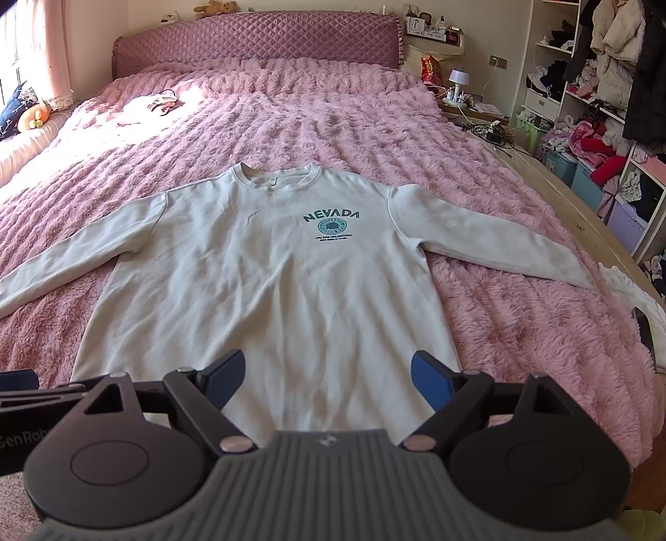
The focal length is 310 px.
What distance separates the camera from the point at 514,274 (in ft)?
1.435

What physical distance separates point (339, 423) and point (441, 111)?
1417 millimetres

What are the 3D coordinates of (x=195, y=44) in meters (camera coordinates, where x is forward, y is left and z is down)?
(1.460, 0.857, -1.528)

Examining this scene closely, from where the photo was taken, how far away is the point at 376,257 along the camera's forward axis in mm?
458

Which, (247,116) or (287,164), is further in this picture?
(247,116)

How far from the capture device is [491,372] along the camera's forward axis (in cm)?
31.8

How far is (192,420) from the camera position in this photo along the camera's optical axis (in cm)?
6.5

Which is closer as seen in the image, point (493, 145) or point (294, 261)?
point (294, 261)

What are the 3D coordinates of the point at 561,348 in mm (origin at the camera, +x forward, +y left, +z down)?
(327, -314, 92)

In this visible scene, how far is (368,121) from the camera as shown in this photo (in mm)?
1016

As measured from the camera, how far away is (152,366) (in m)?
0.312

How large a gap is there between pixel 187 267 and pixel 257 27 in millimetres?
1884

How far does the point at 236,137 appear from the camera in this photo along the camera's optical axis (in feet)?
2.780

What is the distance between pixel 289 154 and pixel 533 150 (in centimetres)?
214.0

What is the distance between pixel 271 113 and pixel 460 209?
85.6cm

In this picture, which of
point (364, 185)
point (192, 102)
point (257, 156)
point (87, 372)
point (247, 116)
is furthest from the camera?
point (192, 102)

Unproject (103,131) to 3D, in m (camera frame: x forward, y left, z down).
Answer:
(1.019, 1.016, -0.669)

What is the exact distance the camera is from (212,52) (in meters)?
1.505

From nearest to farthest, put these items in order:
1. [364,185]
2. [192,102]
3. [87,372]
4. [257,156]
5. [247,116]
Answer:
[87,372], [364,185], [257,156], [247,116], [192,102]

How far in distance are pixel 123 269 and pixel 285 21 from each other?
1.902 meters

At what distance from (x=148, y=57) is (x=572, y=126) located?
2987 millimetres

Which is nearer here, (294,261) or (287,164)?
(294,261)

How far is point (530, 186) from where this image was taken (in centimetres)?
75.4
